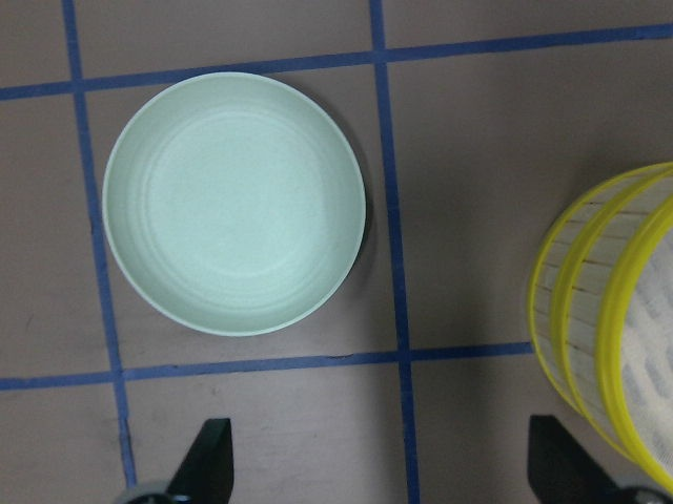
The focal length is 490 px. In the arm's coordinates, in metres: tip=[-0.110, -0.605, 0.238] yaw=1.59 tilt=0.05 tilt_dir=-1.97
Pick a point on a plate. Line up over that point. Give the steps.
Plate: at (235, 189)
Going straight down, the gripper lands at: (369, 299)
Offset right in the image ≈ -0.107 m
Offset up in the image ≈ 0.091 m
Image right, in the arm's axes = (cos(yaw), sin(yaw)) = (cos(1.59), sin(1.59)) = (-0.019, 1.000)
Image up, in the arm's axes = (-sin(yaw), cos(yaw)) = (-1.000, -0.019)
Move = offset right × image right + offset up × image up = -0.107 × (-0.019, 1.000) + 0.091 × (-1.000, -0.019) = (-0.089, -0.109) m
Goal = tip + move = (-0.110, -0.605) + (-0.089, -0.109) = (-0.199, -0.714) m
Length of the move = √((-0.089)² + (-0.109)²) = 0.141 m
Lined up to begin with (within 0.02 m)? 0.141 ≥ 0.02, so no
